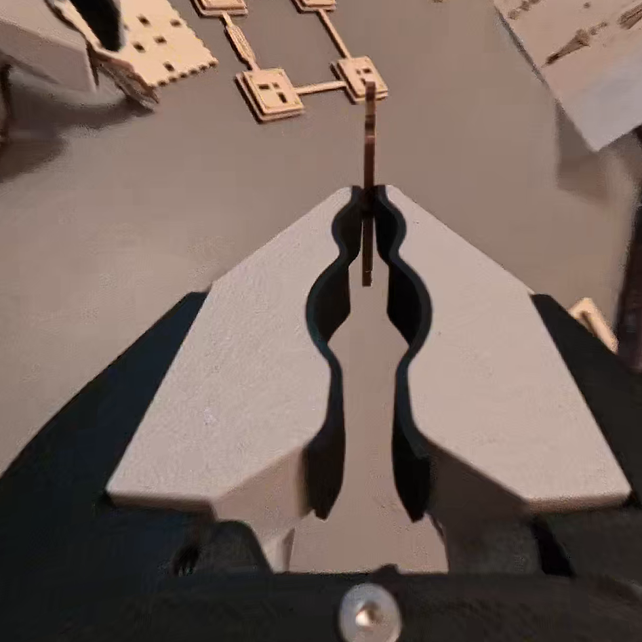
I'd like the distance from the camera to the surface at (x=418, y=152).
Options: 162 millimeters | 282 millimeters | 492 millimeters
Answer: 282 millimeters
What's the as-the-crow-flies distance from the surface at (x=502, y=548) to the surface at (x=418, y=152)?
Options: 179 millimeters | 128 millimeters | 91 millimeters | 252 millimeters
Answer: 252 millimeters
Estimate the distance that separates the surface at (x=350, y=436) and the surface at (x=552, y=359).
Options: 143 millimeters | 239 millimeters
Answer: 143 millimeters
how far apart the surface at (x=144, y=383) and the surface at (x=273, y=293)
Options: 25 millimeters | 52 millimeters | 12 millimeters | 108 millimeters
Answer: 25 millimeters
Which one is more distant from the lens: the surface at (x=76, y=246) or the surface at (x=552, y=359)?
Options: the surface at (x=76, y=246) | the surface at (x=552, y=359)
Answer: the surface at (x=76, y=246)
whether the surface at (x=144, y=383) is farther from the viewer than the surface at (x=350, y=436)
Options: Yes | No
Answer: No
